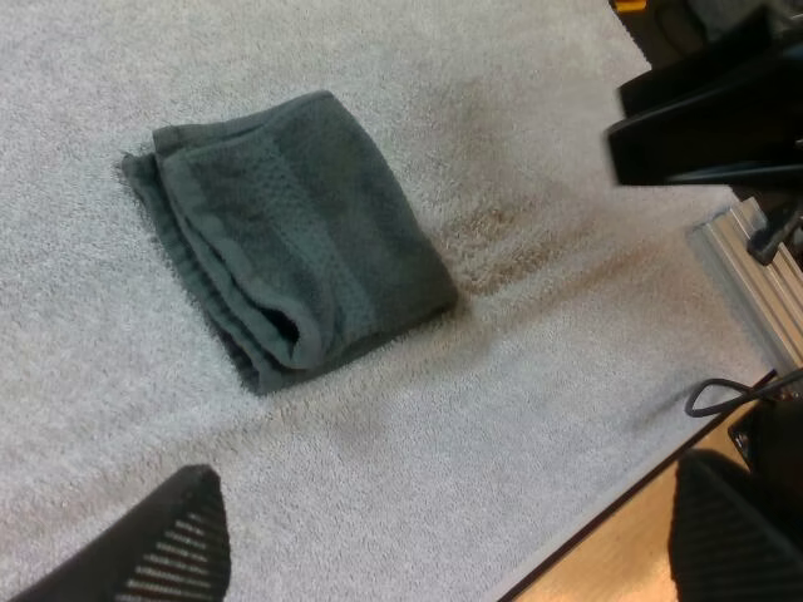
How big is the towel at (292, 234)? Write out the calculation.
True span ≈ 15.6 cm
Edge pixels: (230, 121), (358, 354)
Span in the image = √((358 - 230)² + (354 - 121)²) = 266 px
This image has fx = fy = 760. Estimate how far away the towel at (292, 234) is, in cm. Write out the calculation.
Depth = focal length × true span / span in the image = 760 × 15.6 / 266 = 44.6 cm
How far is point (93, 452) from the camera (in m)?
0.351
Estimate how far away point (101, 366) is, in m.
0.366
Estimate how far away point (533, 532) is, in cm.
44.1
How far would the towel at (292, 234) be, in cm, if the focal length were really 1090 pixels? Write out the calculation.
Depth = focal length × true span / span in the image = 1090 × 15.6 / 266 = 63.9 cm
